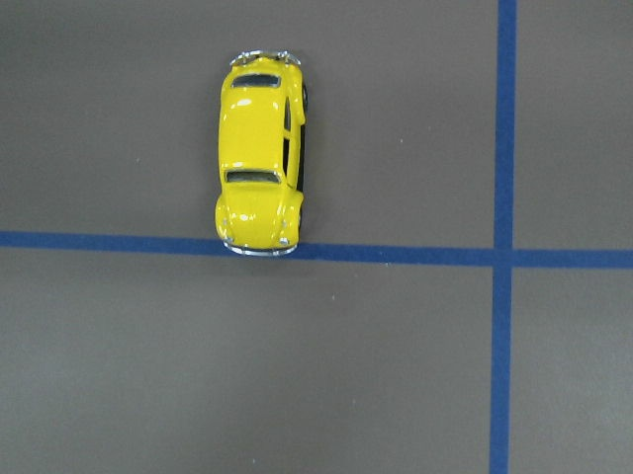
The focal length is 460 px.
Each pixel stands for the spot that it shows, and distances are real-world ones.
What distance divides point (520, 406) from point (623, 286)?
0.084 m

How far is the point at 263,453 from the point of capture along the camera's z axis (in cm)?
26.8

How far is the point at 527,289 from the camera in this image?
0.249 meters

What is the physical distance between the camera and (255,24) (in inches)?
10.70

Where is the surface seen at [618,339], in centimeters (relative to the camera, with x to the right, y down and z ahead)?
(16.1, 5.6, 24.3)

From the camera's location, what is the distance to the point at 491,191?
0.829 feet

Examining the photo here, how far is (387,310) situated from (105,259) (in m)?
0.174

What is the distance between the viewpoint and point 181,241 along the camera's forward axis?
275mm

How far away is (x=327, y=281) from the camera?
0.861ft

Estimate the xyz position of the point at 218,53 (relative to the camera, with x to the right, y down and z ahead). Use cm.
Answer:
(-5.9, -10.9, 27.4)

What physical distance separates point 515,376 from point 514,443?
3.7 centimetres

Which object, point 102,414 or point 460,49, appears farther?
point 102,414

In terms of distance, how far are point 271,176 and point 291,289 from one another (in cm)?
7.0

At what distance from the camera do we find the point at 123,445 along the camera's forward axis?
0.280m

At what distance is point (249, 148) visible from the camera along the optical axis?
9.19 inches

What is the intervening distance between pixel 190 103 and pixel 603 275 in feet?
0.832

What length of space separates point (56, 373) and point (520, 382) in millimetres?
277

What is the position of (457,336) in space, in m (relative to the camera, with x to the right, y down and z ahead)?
(0.078, 0.056, 0.253)

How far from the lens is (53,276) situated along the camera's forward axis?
11.24 inches

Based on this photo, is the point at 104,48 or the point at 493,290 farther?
the point at 104,48

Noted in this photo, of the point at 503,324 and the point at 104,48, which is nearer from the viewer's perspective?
the point at 503,324
